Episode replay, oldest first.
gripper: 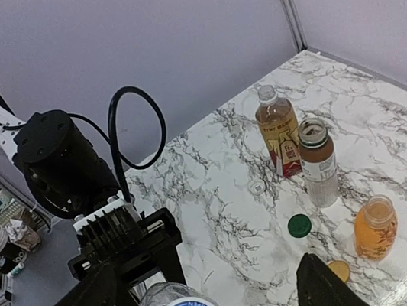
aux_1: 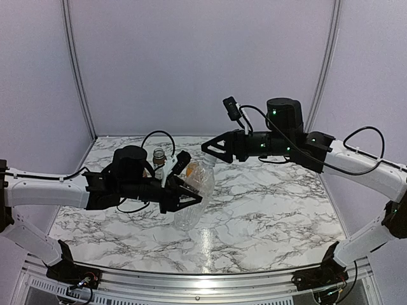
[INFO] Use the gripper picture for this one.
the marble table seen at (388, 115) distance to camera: 0.46 m
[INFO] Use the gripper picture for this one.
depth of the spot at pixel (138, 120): 0.73 m
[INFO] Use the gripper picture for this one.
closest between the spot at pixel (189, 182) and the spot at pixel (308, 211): The spot at pixel (308, 211)
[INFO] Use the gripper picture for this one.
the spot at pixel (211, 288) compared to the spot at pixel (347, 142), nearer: The spot at pixel (211, 288)
